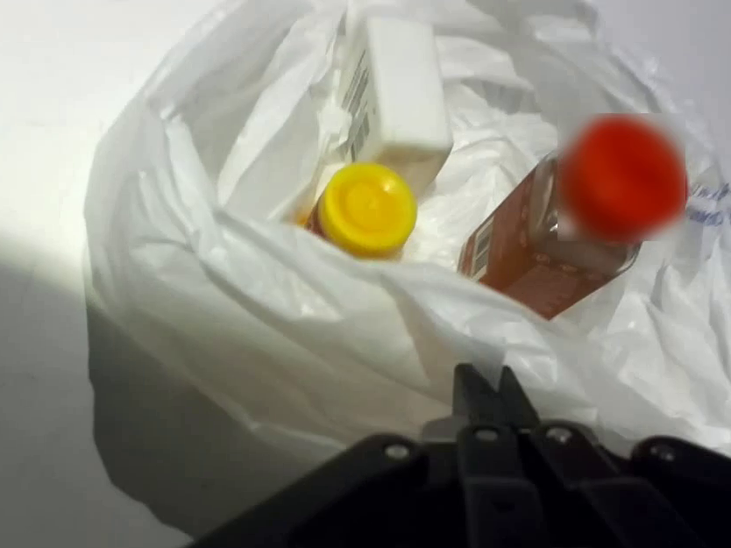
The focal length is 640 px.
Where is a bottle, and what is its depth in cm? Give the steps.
Pixel: (599, 195)
Opposite edges: (530, 173), (628, 266)
Size in the image = √((628 − 530)² + (266 − 173)²) = 135 px
Real size ≈ 5.0 cm
Depth = focal length × real size / size in the image = 640 × 5.0 / 135 = 23.7 cm
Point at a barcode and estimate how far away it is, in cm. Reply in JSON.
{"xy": [482, 251], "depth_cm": 27.8}
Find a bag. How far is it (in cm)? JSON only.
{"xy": [315, 336], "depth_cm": 17.6}
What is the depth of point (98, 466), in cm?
23.7
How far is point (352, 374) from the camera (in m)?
0.185
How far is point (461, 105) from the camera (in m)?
0.323
